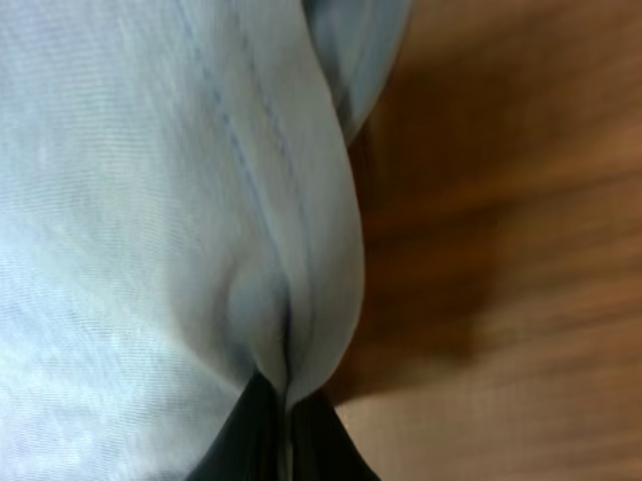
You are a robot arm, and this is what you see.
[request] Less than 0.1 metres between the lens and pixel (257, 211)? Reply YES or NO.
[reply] YES
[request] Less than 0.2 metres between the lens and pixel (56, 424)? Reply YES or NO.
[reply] YES
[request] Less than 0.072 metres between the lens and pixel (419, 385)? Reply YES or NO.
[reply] NO
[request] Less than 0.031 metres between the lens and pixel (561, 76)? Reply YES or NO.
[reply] NO
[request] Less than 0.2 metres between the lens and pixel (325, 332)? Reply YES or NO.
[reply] YES
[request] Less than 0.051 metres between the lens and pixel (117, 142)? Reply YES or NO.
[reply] NO
